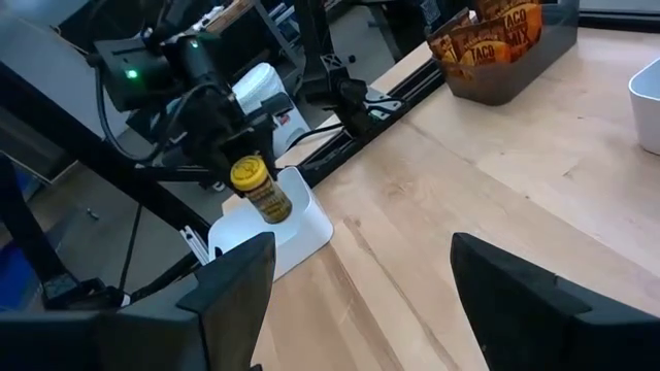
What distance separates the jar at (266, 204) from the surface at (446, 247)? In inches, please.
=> I get 9.4 in.
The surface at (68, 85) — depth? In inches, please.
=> The surface at (68, 85) sits about 152.5 in away.
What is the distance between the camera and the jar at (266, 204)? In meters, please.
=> That's 0.451 m.
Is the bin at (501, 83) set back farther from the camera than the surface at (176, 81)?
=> Yes.
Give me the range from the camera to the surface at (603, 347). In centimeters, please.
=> Approximately 5.4 cm.
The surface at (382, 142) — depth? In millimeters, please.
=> Roughly 629 mm from the viewpoint.
